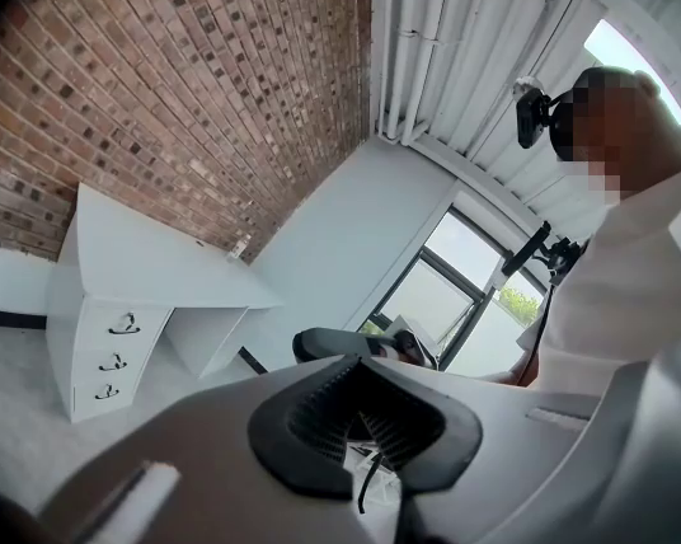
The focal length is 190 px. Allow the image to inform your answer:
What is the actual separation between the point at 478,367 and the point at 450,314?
75.2cm

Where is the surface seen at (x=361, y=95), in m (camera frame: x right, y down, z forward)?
(0.157, -1.563, 1.318)

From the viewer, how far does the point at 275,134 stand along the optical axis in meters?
1.053

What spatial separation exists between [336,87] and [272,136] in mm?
628

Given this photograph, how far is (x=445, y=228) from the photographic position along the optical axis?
2067 millimetres

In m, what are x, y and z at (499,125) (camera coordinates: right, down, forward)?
(1.362, -1.276, 1.070)

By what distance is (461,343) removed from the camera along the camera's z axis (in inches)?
69.33

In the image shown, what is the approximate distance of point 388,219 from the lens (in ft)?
5.801

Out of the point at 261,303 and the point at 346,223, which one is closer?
the point at 261,303

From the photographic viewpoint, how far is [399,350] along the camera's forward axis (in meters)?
0.208

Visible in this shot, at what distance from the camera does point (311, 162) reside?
5.079 ft

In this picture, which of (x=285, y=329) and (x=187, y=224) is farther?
(x=285, y=329)

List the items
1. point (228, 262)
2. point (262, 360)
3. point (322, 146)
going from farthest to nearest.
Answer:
point (262, 360) > point (322, 146) > point (228, 262)

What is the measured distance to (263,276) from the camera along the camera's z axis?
1825 mm

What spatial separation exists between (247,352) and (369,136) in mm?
2665

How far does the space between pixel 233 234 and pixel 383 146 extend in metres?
1.817

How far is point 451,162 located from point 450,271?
3.972 feet

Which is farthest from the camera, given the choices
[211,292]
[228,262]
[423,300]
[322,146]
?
[423,300]

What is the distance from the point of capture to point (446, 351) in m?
1.796

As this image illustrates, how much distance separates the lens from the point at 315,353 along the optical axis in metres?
0.161

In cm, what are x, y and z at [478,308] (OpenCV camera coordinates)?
(150.6, 41.6, 179.4)

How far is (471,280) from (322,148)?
2.140 meters

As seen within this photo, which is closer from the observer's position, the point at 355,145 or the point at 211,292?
the point at 211,292
